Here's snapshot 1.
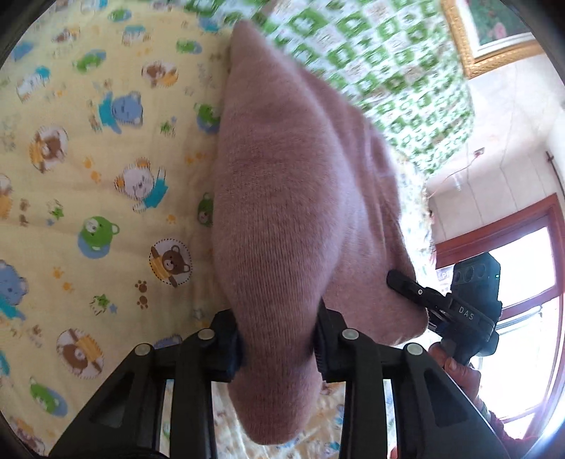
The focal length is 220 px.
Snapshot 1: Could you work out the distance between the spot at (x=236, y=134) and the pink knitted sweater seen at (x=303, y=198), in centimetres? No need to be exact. 6 cm
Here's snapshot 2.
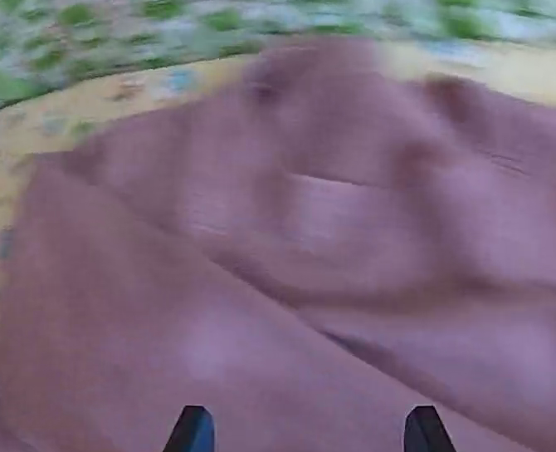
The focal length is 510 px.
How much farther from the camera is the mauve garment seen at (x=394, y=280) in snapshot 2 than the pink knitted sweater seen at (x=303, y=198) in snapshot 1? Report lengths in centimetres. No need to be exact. 11 cm
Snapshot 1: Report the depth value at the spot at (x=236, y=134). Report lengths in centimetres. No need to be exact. 12 cm
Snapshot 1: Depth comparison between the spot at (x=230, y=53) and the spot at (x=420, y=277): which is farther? the spot at (x=420, y=277)
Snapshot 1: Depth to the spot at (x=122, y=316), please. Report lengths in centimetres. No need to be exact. 10 cm
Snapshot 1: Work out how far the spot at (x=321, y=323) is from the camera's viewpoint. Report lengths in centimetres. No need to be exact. 9 cm
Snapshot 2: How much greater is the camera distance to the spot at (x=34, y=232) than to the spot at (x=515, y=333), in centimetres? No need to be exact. 17 cm
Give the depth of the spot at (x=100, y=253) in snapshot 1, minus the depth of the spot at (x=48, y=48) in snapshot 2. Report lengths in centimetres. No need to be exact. -32 cm
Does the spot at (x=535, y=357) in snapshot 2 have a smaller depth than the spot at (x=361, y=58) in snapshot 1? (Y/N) Y
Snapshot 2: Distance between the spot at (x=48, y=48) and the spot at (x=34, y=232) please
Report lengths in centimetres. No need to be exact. 18 cm
